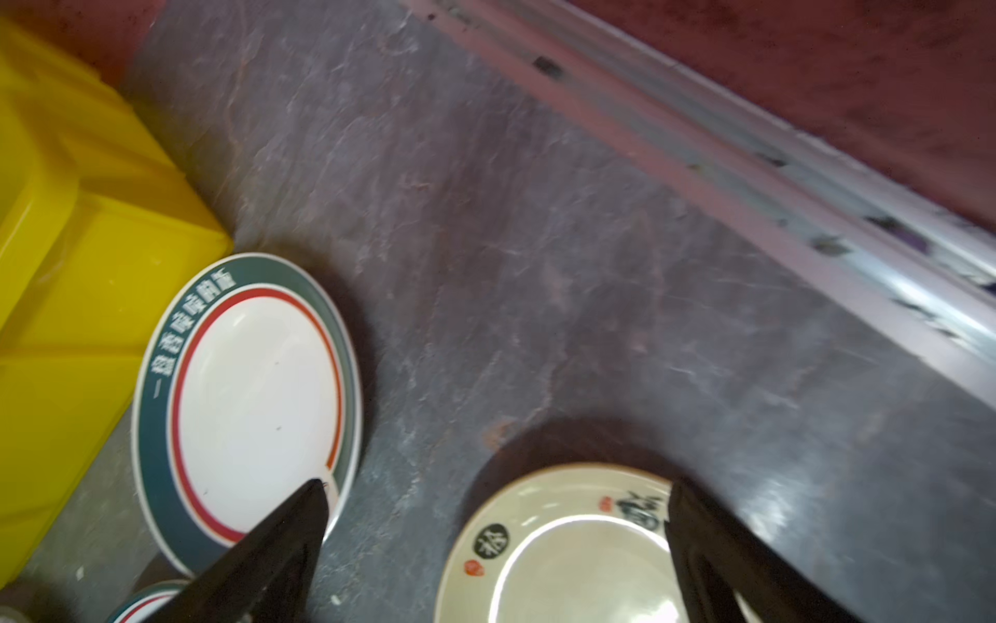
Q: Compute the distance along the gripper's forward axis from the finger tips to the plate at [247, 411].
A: 10.4 cm
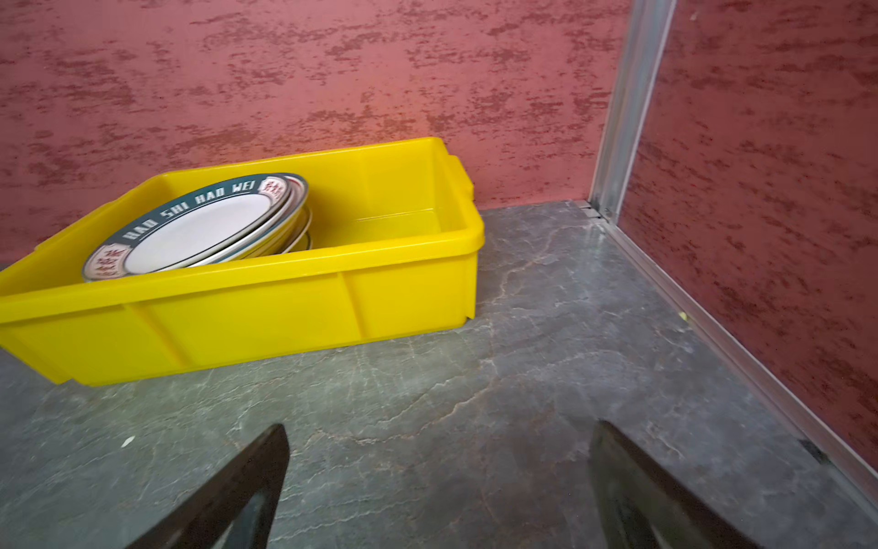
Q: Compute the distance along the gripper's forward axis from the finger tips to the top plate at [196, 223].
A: 24.0 cm
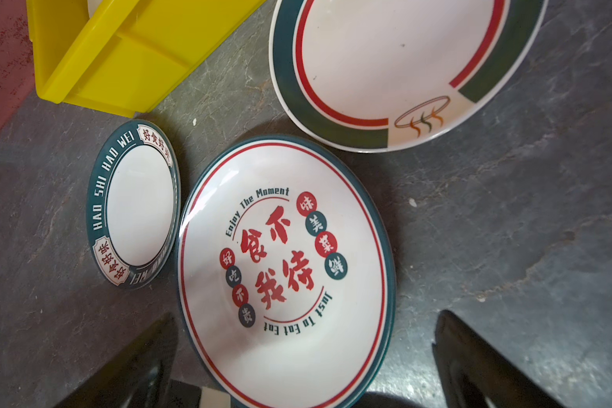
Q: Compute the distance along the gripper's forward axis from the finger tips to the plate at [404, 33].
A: 14.4 cm
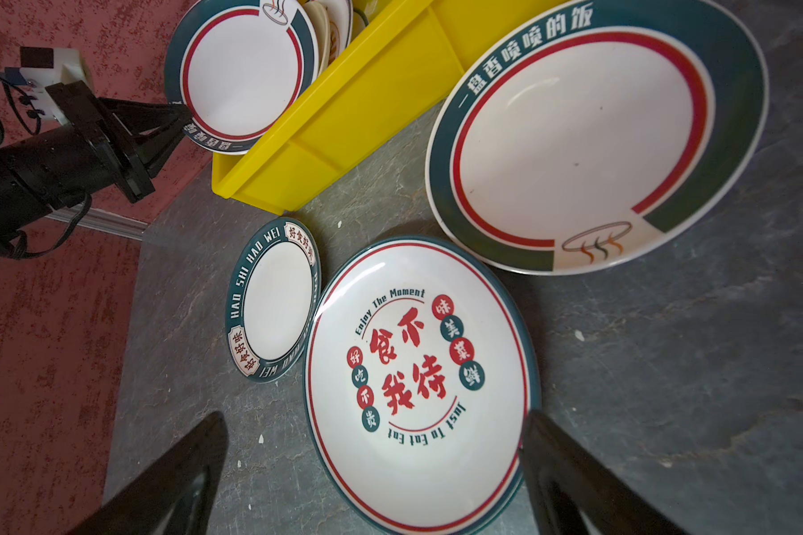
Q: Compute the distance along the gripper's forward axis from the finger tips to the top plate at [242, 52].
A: 30.2 cm
